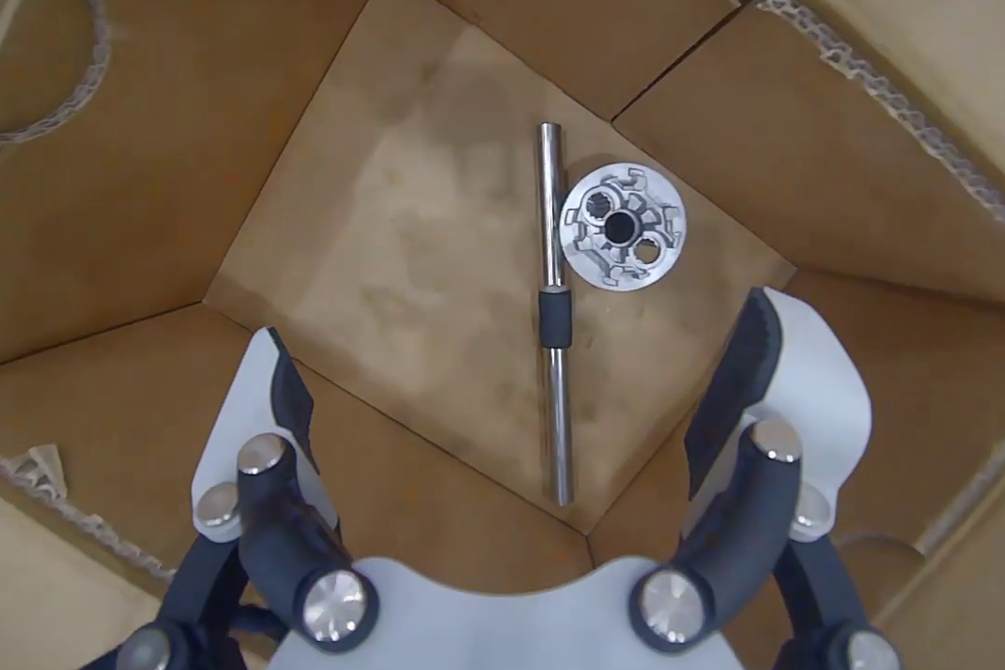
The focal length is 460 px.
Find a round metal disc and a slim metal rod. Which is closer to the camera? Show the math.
Round metal disc: at (623, 241), depth: about 21.8 cm
Slim metal rod: at (553, 316), depth: about 25.9 cm
Comparison: 21.8 < 25.9
Answer: round metal disc
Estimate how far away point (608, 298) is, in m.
0.277
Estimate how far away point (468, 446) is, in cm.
29.3
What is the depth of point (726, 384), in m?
0.094
